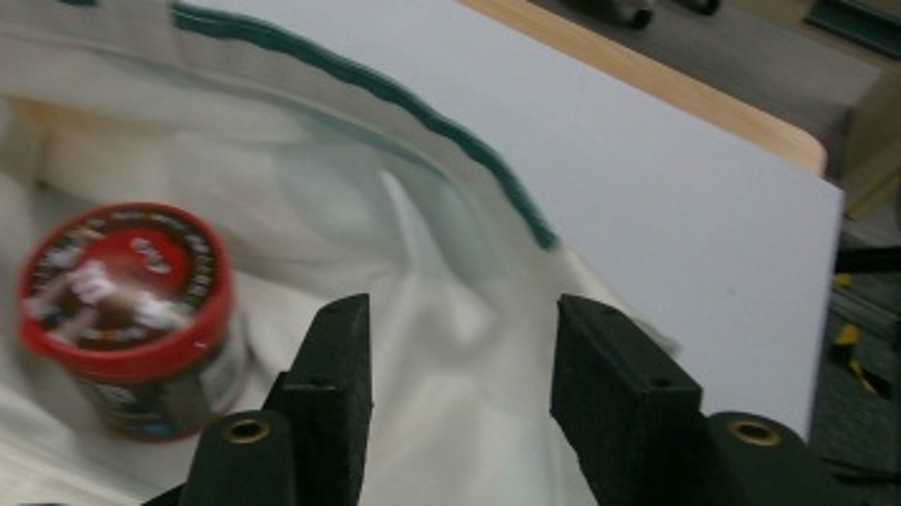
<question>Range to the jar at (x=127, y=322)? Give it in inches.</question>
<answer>About 6.6 in</answer>
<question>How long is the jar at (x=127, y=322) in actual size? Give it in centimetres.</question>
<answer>About 9.0 cm</answer>
